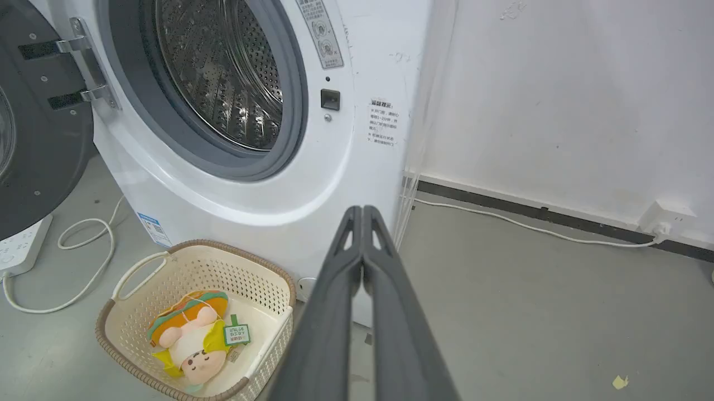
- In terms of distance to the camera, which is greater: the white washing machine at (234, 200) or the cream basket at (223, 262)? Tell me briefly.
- Looks like the cream basket.
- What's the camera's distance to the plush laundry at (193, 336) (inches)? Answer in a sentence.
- Its depth is about 20.0 inches.
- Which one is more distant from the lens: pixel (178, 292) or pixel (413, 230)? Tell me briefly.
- pixel (413, 230)
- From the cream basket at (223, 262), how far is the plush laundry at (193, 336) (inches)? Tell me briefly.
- Best guess: 6.1 inches.
